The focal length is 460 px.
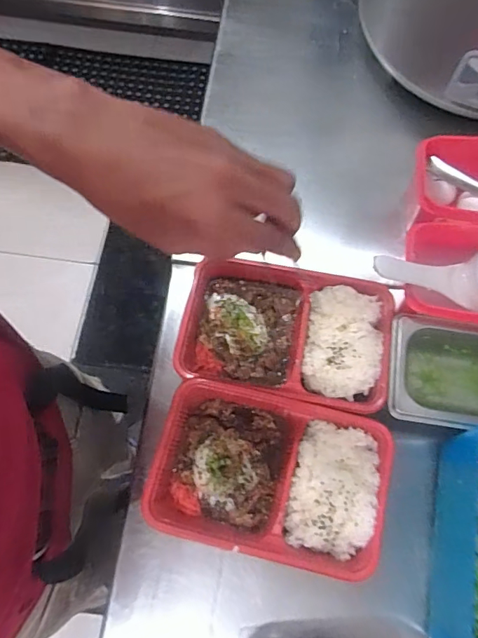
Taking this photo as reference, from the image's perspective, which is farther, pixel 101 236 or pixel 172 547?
pixel 101 236

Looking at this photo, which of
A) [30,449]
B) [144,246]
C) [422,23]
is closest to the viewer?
[30,449]

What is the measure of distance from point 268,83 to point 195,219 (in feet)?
1.620

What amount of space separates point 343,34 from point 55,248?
1.063 metres

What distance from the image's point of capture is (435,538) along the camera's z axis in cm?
45.3

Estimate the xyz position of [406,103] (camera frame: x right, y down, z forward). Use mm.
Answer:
(234, -302, 618)

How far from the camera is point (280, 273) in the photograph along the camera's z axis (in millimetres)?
505

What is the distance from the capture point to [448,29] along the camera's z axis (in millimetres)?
587

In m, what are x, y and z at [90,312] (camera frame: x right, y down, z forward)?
(-0.419, -0.022, 1.343)

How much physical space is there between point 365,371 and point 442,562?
192 millimetres

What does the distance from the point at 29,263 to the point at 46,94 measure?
128.8cm

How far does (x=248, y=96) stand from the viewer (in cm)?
64.8

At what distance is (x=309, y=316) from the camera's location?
489mm

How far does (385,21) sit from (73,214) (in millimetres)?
1105

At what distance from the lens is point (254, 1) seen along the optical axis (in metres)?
0.677

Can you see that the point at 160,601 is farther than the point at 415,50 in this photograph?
No

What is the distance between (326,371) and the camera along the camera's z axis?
473 millimetres

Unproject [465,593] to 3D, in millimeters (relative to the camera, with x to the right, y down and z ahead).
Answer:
(203, 244, 408)

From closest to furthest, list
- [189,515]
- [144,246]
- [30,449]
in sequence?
[30,449] < [189,515] < [144,246]

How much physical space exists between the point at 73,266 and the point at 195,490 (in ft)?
3.580

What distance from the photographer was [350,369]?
0.465 metres

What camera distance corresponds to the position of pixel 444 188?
1.729ft

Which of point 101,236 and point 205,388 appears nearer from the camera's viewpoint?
point 205,388
